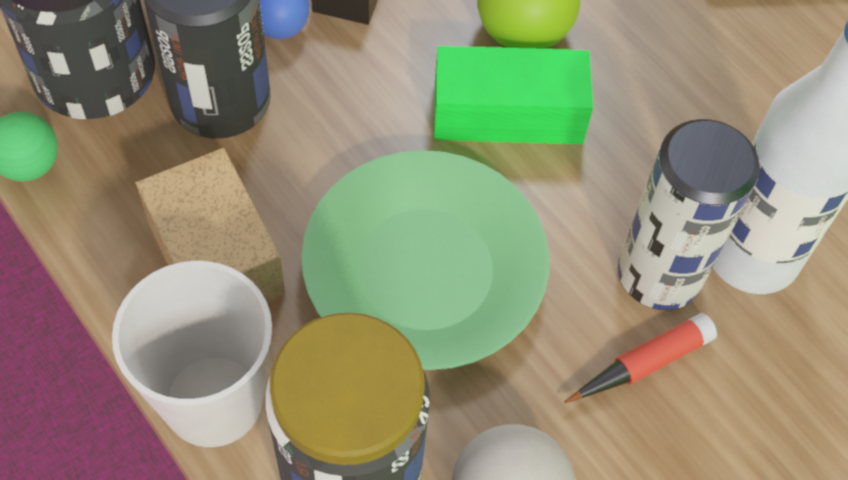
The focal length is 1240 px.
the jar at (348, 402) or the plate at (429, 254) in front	the jar
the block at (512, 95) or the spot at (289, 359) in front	the spot at (289, 359)
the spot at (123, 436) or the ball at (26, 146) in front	the ball at (26, 146)
